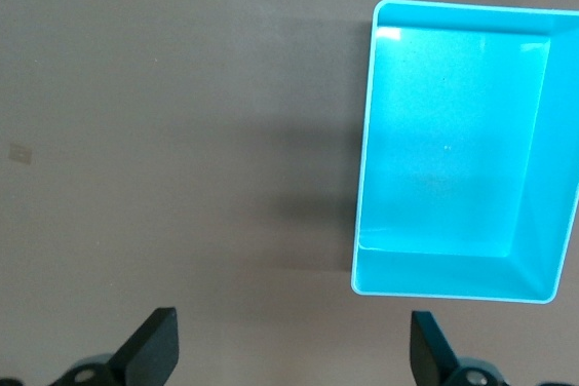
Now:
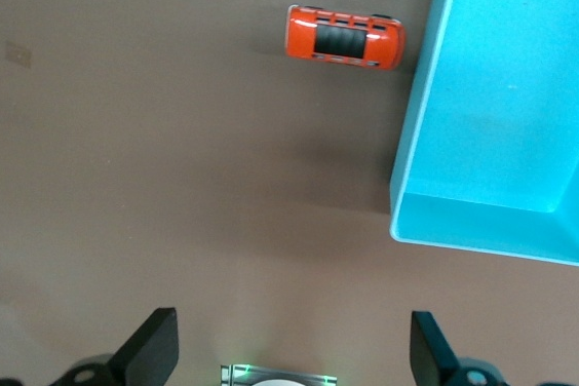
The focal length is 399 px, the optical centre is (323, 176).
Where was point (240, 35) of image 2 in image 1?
[212, 122]
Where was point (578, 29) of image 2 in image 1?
[493, 97]
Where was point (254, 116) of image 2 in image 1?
[227, 190]
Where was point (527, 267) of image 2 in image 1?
[493, 313]
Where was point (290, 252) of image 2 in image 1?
[268, 316]
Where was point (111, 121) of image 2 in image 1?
[100, 203]
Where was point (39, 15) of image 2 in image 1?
[41, 118]
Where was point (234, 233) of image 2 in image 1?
[214, 301]
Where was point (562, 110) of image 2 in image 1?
[494, 164]
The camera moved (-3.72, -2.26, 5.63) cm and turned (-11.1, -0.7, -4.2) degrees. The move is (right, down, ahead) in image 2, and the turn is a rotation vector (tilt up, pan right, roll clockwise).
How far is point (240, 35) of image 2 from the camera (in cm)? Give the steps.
Same point in image 1: (212, 122)
Lens distortion: small
Without the rotation = (212, 122) rotated by (11.1, 0.7, 4.2) degrees = (219, 32)
Disparity in x = 219 - 240 = -21 px
Pixels from centre = 219 - 323 = -104 px
Depth = (focal length × move right - pixels from centre × move ahead) / disparity = (399 × (-3.72) - (-104) × 5.63) / (-21) = (-1484.28 - (-585.52)) / (-21) = -898.76 / (-21) = 42.8 cm
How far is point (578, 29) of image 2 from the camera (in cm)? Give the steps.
Same point in image 1: (493, 97)
Lens distortion: small
Without the rotation = (493, 97) rotated by (11.1, 0.7, 4.2) degrees = (517, 26)
Disparity in x = 517 - 578 = -61 px
Pixels from centre = 517 - 323 = 194 px
Depth = (focal length × move right - pixels from centre × move ahead) / disparity = (399 × (-3.72) - 194 × 5.63) / (-61) = (-1484.28 - 1092.22) / (-61) = -2576.5 / (-61) = 42.2 cm
